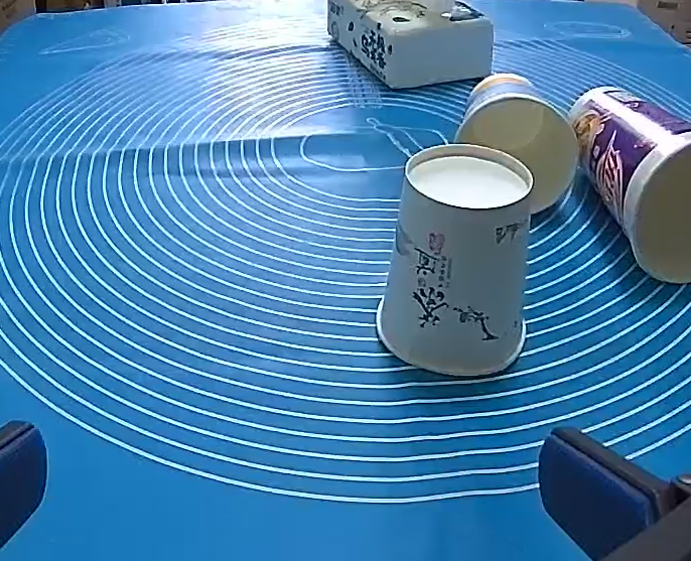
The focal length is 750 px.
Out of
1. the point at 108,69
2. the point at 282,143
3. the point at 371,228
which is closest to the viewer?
the point at 371,228

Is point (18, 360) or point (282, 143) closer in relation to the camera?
point (18, 360)

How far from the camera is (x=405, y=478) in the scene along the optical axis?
0.900 feet

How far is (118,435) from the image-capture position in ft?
0.942

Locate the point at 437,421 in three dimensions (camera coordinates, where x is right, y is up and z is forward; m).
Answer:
(0.037, -0.057, 0.299)

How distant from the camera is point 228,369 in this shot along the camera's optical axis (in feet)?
1.050

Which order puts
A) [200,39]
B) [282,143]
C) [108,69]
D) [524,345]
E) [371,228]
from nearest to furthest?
[524,345]
[371,228]
[282,143]
[108,69]
[200,39]

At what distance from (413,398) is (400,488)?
4.7cm

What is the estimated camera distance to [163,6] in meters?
0.736

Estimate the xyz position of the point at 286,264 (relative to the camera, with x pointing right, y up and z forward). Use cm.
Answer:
(-3.0, 0.8, 38.1)

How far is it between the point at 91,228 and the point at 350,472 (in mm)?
220

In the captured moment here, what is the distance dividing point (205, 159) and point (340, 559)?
0.294 meters

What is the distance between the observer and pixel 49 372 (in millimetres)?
315

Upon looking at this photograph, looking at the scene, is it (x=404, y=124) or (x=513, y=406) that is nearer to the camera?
(x=513, y=406)

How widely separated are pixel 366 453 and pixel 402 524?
35 millimetres

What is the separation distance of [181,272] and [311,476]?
0.475 ft

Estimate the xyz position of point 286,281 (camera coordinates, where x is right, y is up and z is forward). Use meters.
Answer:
(-0.029, 0.000, 0.370)

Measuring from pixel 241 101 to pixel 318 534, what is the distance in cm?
37.0

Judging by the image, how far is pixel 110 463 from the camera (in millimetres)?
275

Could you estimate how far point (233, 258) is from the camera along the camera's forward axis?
15.15 inches

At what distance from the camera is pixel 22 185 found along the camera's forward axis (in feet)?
1.457

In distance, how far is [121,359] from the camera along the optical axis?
323mm
